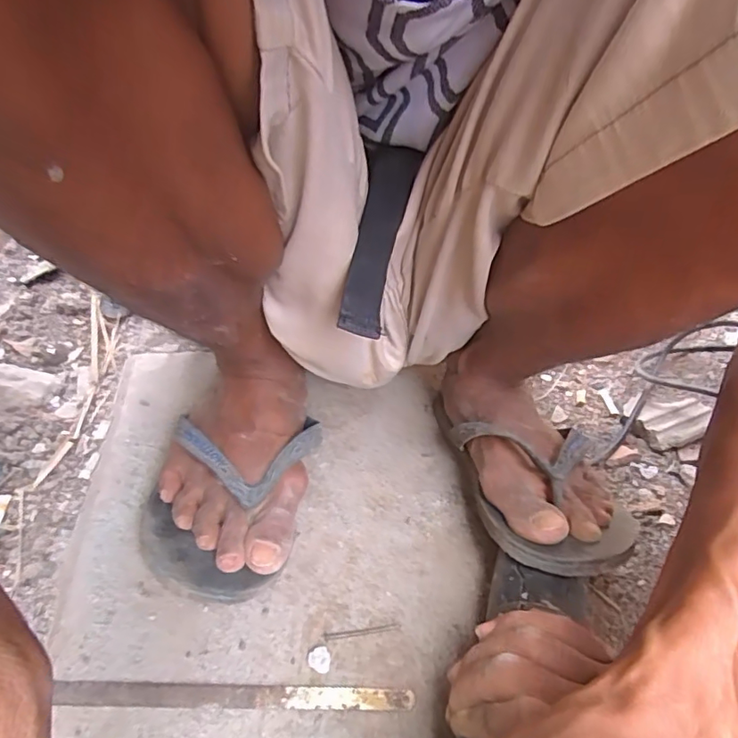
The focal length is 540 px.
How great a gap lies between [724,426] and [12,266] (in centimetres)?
75.1

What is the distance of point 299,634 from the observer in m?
0.34

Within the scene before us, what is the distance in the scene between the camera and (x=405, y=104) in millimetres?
287

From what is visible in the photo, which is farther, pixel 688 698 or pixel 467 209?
pixel 467 209

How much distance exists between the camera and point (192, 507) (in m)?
0.38

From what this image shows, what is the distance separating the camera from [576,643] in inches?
10.26

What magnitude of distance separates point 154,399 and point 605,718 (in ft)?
1.44

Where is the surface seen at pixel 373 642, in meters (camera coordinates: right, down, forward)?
(0.003, 0.174, 0.335)

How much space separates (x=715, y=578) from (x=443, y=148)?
0.750 ft

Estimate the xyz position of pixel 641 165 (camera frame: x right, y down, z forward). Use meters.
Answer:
(0.078, -0.058, 0.158)

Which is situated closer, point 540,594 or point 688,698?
point 688,698

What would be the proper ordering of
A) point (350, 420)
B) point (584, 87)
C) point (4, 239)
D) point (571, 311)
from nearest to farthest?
1. point (584, 87)
2. point (571, 311)
3. point (350, 420)
4. point (4, 239)

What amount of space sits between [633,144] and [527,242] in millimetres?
89

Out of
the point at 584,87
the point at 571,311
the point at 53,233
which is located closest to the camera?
the point at 584,87

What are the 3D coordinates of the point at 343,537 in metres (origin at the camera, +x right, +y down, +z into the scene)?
(-0.019, 0.126, 0.398)

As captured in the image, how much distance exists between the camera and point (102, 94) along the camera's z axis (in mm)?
159

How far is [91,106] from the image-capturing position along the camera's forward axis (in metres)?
0.16

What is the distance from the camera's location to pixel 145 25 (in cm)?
15.8

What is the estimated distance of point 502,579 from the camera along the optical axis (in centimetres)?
33.8

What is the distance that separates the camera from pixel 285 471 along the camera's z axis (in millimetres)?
387

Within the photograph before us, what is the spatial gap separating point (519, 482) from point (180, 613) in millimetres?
236

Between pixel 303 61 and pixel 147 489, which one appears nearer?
pixel 303 61

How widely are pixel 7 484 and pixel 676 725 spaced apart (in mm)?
463
